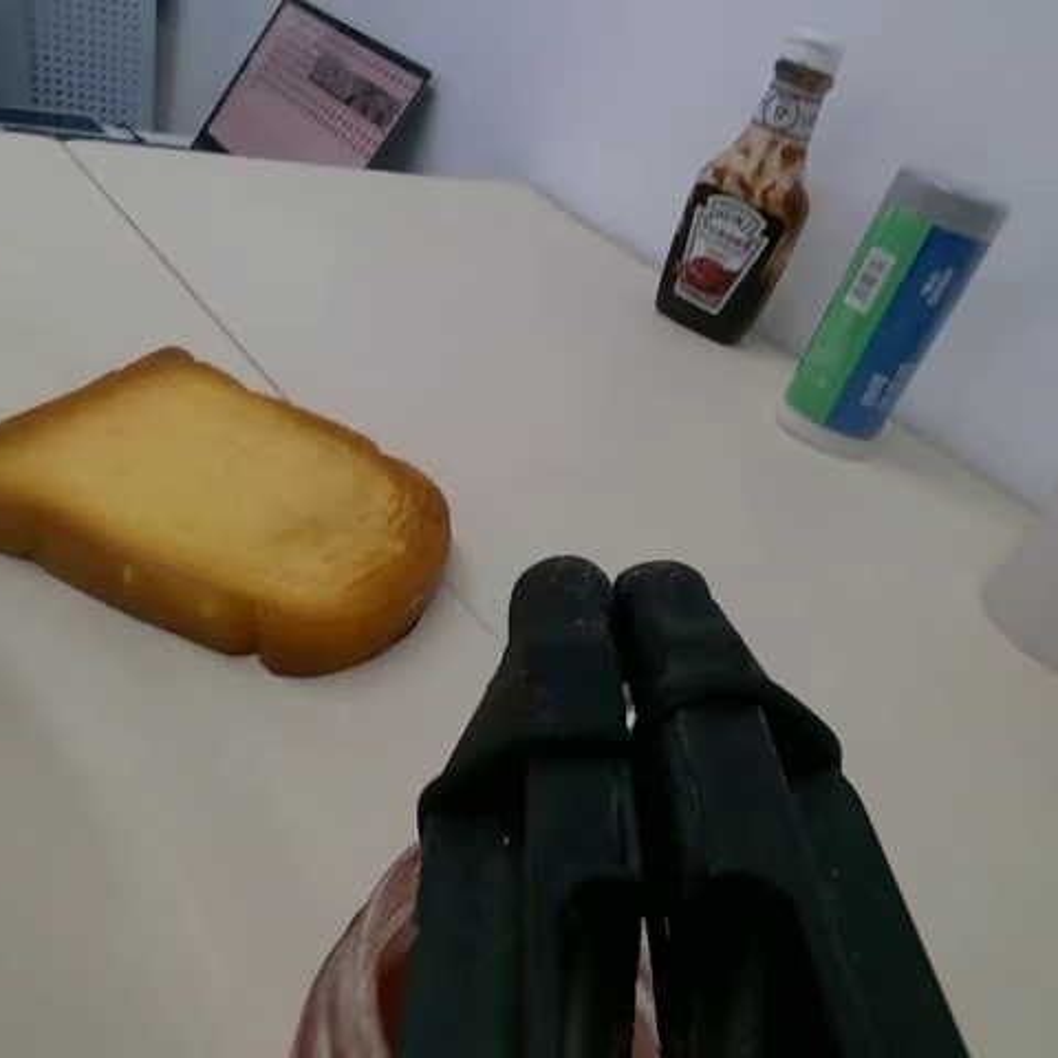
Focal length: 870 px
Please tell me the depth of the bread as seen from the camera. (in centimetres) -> 26 centimetres
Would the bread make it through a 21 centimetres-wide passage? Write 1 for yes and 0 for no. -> 1
